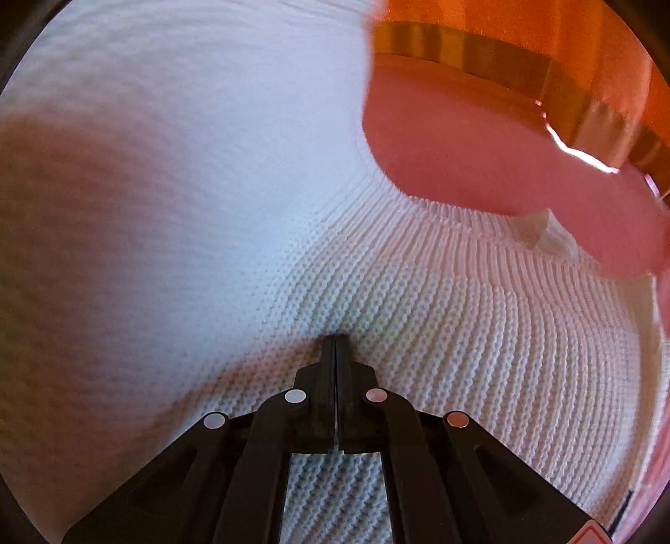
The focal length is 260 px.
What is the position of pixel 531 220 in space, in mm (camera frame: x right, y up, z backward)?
(129, 37, -132)

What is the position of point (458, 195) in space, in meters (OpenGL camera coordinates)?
(0.083, 0.055, -0.156)

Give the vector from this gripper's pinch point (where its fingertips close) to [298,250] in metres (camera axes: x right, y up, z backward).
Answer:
(-0.020, 0.050, -0.004)

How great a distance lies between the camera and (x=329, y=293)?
12.4cm

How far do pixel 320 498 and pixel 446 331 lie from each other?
9.1 cm

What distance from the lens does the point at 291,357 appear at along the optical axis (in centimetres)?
11.2

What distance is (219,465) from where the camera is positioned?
5.0 centimetres

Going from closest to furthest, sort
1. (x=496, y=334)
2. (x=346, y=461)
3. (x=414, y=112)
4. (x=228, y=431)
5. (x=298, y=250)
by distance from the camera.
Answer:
(x=228, y=431)
(x=346, y=461)
(x=496, y=334)
(x=298, y=250)
(x=414, y=112)

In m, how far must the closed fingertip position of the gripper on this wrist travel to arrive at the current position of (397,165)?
0.134

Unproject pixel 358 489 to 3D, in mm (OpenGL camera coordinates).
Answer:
(9, -83, -75)

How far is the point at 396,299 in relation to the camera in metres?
0.120

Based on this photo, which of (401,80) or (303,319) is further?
(401,80)

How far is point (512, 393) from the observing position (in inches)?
3.47

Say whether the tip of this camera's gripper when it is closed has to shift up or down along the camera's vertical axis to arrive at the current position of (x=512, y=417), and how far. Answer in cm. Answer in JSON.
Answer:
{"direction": "down", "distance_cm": 2.6}

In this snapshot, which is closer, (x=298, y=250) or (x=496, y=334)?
(x=496, y=334)

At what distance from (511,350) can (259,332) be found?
11.9 centimetres

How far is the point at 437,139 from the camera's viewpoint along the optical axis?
0.181m

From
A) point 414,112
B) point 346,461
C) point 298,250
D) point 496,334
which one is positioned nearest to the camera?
point 346,461

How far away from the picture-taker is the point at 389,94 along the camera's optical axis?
0.718 feet

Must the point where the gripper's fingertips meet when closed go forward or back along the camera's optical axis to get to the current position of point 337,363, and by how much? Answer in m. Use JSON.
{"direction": "back", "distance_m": 0.036}

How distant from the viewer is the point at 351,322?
0.384ft

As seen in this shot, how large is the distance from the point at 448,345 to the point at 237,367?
0.095m

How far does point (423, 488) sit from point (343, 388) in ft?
0.145

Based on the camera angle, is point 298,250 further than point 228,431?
Yes

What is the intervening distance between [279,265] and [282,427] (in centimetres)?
8.1

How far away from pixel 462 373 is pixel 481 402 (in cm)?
1.7

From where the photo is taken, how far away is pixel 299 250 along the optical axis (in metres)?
0.133
